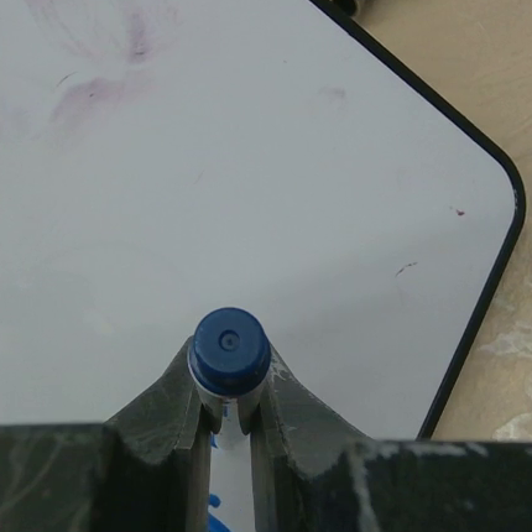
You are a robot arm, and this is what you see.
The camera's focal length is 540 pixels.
Q1. Tell me how wide the blue cap at x=228, y=358 is.
A1. About 0.014 m

Q2. Between the blue cap at x=228, y=358 and the board at x=78, y=151, how far is it?
A2. About 0.108 m

Q3. Which one is more distant from the lens: the blue cap at x=228, y=358 or the board at x=78, y=151?
A3. The board

